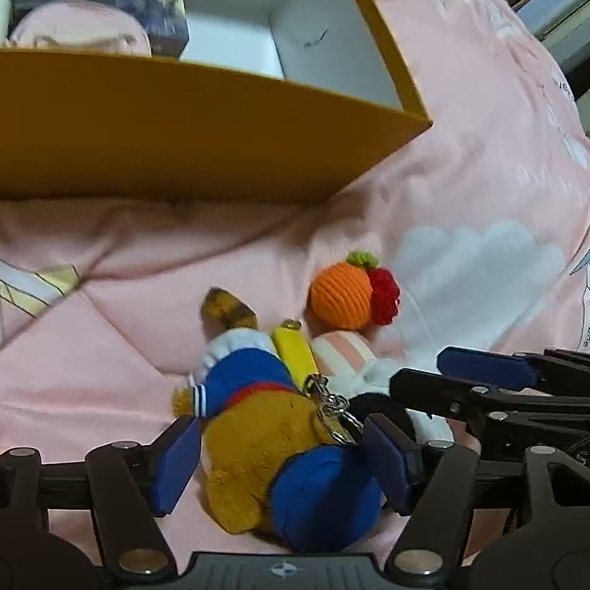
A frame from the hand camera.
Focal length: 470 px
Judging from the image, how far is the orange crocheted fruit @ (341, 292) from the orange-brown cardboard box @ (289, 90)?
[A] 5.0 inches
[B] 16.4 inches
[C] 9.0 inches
[A]
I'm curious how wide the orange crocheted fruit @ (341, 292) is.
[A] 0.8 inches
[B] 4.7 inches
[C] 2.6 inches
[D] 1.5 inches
[D]
